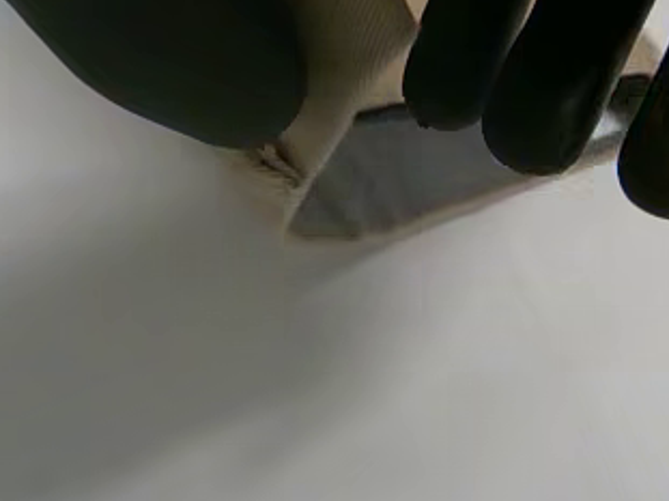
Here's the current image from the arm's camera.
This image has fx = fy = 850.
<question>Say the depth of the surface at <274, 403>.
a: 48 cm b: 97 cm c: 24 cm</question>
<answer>c</answer>
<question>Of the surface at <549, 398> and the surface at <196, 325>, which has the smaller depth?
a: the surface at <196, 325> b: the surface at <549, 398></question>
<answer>a</answer>
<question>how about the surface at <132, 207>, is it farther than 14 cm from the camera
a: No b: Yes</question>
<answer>b</answer>
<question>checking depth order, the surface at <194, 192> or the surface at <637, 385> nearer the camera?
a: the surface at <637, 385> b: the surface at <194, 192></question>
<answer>b</answer>
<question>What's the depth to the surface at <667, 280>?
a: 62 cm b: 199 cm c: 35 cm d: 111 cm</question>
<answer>c</answer>
